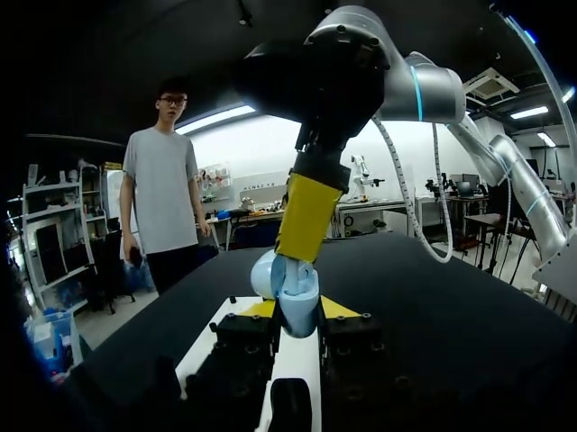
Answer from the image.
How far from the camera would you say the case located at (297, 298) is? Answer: 0.11 metres.
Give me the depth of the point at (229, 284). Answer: 0.39 metres.
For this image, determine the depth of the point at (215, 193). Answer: 3.08 metres.
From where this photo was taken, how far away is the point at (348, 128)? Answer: 0.13 metres.
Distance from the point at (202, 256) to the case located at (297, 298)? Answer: 2.97 metres.
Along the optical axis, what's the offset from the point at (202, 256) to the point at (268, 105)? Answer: -2.49 metres.
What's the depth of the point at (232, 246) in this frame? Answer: 2.78 metres.
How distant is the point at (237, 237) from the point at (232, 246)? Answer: 0.19 metres.
